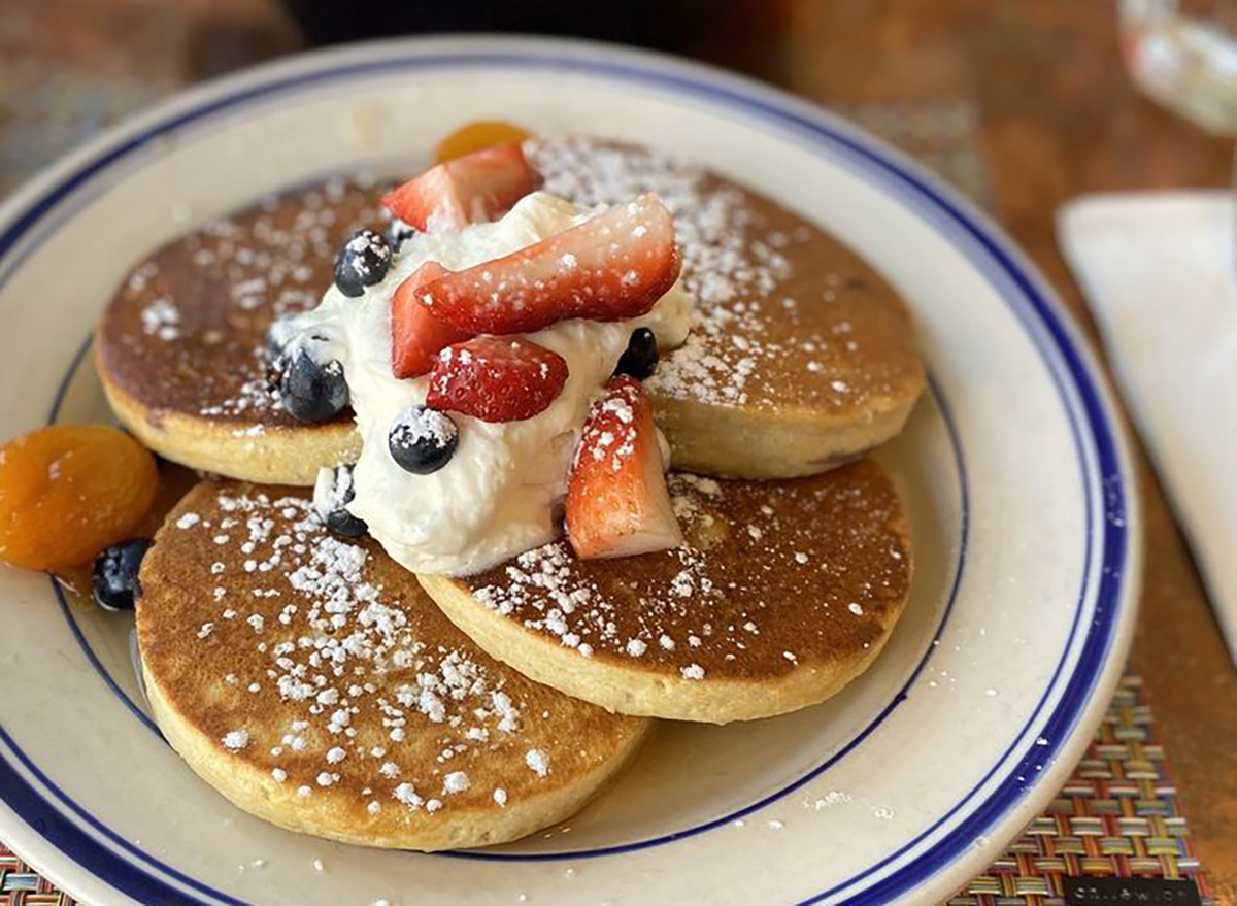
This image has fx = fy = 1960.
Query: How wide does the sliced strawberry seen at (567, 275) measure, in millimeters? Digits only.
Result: 17
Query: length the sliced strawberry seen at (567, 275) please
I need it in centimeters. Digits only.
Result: 5.0
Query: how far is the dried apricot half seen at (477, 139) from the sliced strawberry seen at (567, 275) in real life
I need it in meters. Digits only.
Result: 0.099
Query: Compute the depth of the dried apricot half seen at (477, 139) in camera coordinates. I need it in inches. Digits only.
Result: 18.8
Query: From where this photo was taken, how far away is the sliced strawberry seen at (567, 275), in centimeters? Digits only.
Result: 38.9
